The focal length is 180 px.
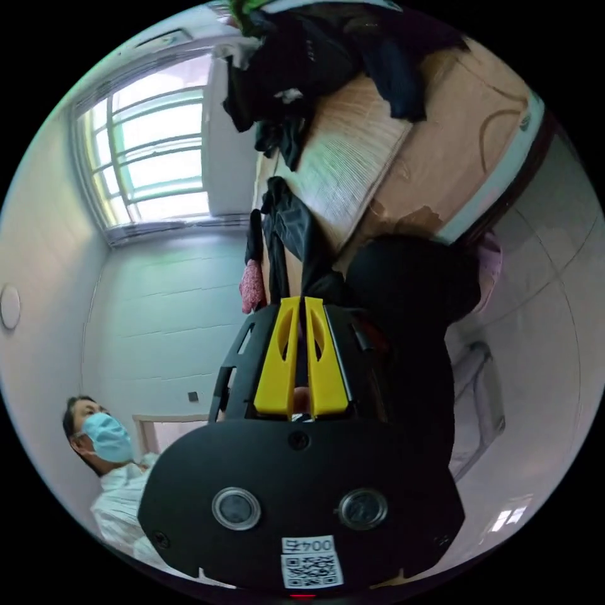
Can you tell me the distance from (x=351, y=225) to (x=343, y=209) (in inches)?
1.67

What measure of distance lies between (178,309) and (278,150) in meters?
2.307

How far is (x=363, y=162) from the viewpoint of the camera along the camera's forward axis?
220mm

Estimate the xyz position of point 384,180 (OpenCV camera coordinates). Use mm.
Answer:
(118, -184, 202)

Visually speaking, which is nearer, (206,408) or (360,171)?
(360,171)

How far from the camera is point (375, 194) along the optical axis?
0.737 ft

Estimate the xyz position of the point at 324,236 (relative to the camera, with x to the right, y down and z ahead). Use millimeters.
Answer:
(48, -160, 382)

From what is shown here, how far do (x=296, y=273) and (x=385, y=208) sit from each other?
1.254ft

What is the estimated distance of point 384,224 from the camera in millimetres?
263

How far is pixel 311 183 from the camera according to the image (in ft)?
1.349

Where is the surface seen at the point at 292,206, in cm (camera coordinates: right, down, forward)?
(-3.7, -33.0, 52.5)

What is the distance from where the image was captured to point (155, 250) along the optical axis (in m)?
2.341

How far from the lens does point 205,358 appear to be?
6.448 ft

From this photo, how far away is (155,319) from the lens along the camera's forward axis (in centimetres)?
197.0

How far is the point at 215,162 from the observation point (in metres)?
1.751

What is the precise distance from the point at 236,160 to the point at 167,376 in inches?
117.75

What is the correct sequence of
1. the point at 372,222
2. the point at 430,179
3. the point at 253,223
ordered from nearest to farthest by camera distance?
1. the point at 430,179
2. the point at 372,222
3. the point at 253,223

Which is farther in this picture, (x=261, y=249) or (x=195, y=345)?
(x=195, y=345)

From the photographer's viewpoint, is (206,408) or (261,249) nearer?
(261,249)

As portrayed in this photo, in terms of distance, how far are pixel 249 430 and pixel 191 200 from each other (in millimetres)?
3376

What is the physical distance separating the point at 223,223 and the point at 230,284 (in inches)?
45.81

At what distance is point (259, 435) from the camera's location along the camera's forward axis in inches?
1.78

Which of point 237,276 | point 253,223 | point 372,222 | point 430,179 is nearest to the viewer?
point 430,179
